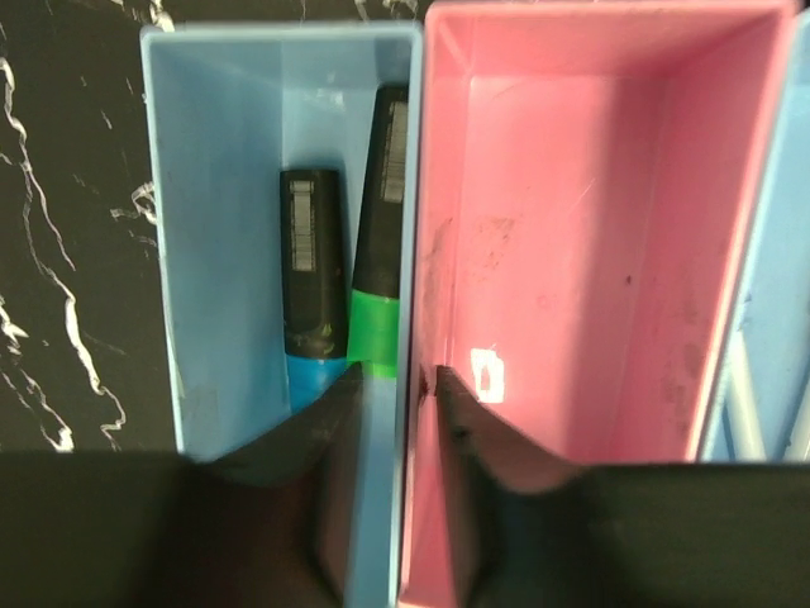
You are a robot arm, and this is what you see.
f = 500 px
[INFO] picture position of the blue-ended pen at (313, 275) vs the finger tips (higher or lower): Higher.
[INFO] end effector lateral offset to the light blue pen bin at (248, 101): Left 5.4cm.
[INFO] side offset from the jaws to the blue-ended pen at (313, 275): Left 3.5cm.
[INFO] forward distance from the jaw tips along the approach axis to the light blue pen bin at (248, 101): 8.5cm.
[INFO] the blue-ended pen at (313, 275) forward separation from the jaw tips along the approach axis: 5.1cm.
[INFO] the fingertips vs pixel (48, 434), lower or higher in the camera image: Higher.
